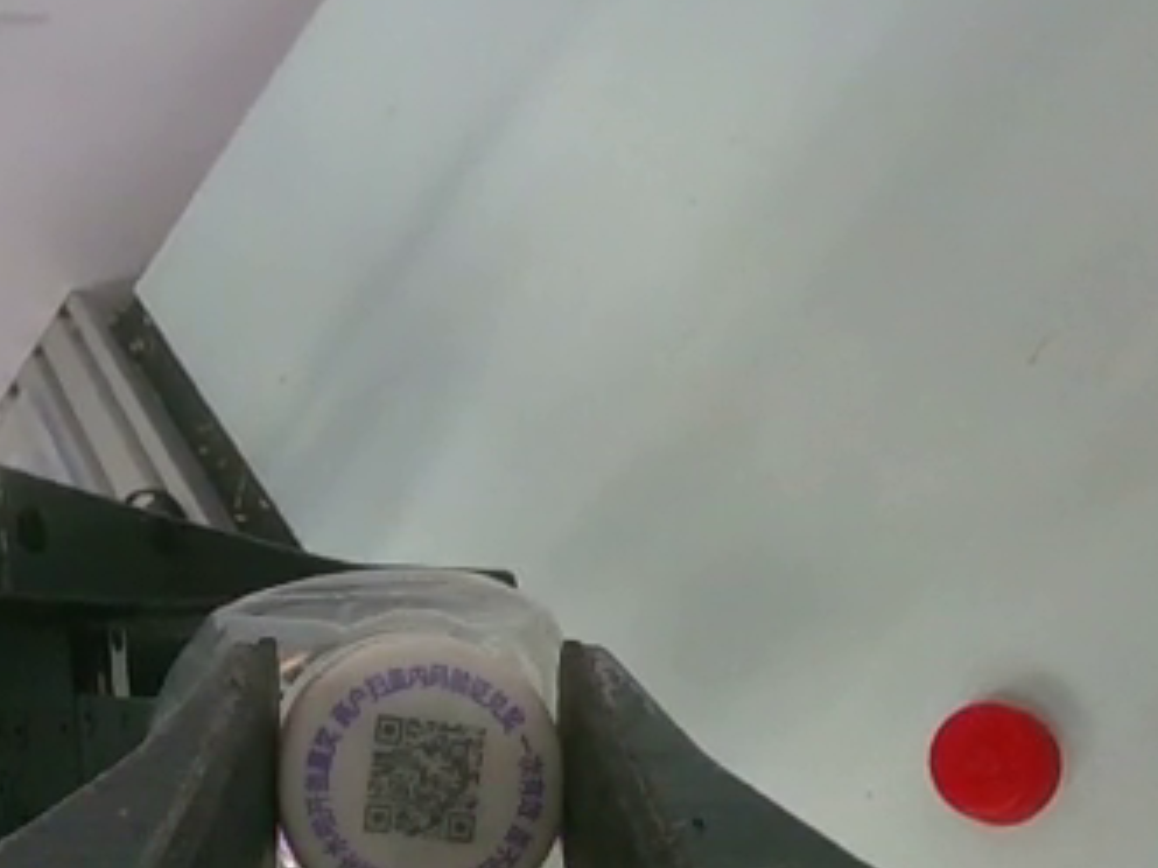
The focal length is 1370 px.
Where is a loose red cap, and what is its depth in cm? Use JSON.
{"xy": [991, 761], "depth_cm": 35.9}
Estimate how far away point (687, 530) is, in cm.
46.2
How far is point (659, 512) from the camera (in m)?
0.474
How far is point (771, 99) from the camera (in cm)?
49.6
